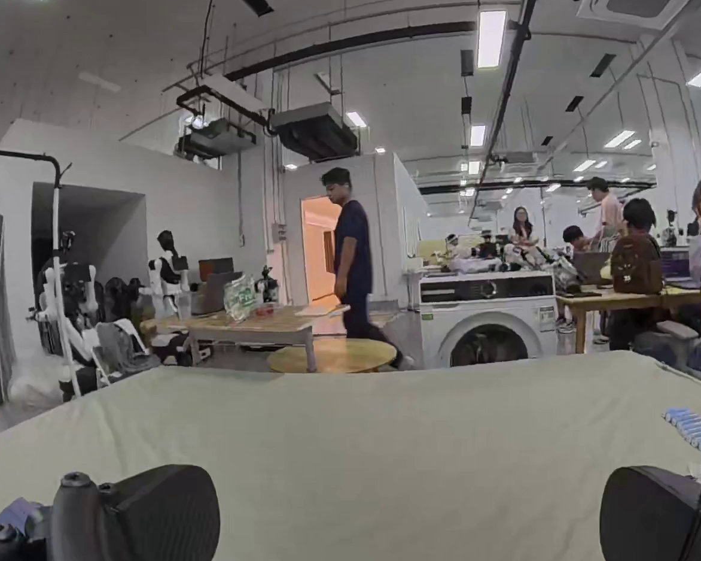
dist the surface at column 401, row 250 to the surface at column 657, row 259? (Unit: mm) Around 5357 millimetres.
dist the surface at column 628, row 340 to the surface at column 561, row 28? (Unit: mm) Around 6268 millimetres.
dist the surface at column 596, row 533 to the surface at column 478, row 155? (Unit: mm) Around 8786 millimetres.
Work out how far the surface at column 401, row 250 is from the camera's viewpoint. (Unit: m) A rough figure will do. Its depth is about 6.34 metres.
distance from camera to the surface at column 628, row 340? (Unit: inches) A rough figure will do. About 53 inches.
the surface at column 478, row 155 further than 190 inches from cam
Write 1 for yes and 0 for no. 1
